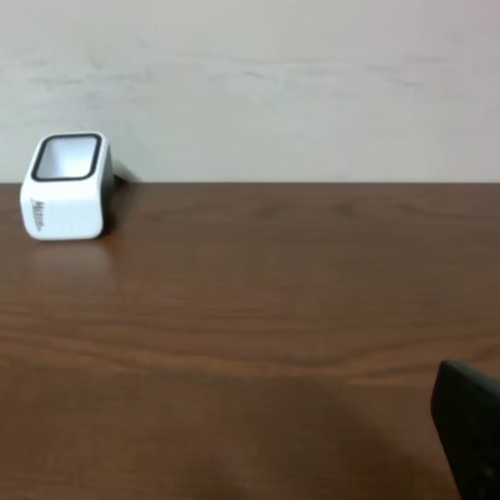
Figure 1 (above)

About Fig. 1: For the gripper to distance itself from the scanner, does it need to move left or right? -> Right
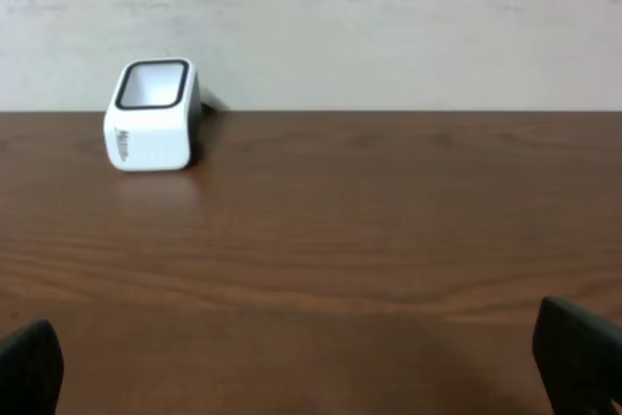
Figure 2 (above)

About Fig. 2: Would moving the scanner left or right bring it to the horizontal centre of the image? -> Right
